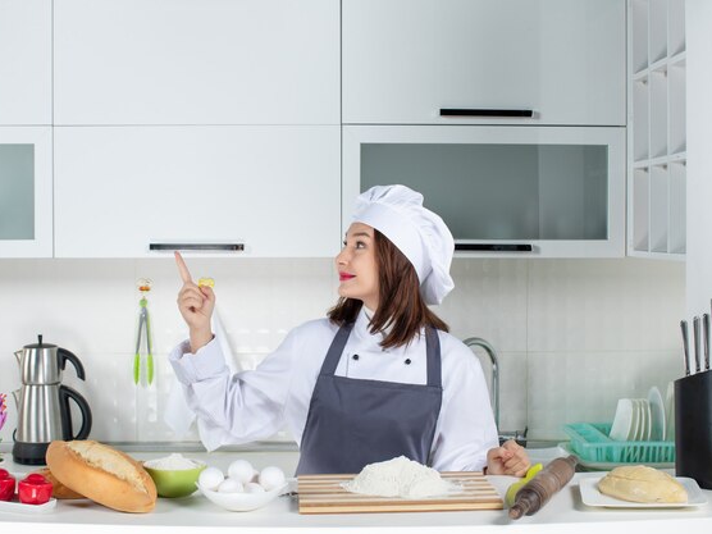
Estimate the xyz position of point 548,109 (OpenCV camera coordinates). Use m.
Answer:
(0.53, -0.43, 2.75)

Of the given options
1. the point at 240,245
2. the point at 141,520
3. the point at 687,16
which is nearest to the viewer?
the point at 141,520

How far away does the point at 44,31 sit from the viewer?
2679 millimetres

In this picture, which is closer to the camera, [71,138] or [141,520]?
[141,520]

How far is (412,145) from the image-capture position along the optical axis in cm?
275

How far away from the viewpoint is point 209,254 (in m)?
2.69

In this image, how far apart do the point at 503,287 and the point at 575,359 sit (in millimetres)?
324

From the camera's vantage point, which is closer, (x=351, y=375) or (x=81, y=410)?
(x=351, y=375)

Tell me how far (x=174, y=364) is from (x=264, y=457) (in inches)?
43.3

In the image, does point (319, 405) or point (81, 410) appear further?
point (81, 410)

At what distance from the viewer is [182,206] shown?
8.84 ft

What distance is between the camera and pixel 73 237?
2.69m

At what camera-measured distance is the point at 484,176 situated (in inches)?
110

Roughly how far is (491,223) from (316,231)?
488mm

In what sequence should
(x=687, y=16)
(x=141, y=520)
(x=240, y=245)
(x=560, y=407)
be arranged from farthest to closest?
(x=560, y=407), (x=240, y=245), (x=687, y=16), (x=141, y=520)

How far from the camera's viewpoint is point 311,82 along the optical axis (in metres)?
2.69

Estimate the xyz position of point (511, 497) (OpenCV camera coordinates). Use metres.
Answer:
(0.23, 0.34, 1.49)

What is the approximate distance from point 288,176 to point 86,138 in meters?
0.55

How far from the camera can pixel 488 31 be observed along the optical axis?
2746 mm

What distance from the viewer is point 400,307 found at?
215 cm

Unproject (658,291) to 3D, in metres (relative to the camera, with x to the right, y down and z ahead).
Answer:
(0.96, 0.08, 3.19)

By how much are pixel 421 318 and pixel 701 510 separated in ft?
2.74

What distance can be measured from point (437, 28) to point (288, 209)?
2.08 ft
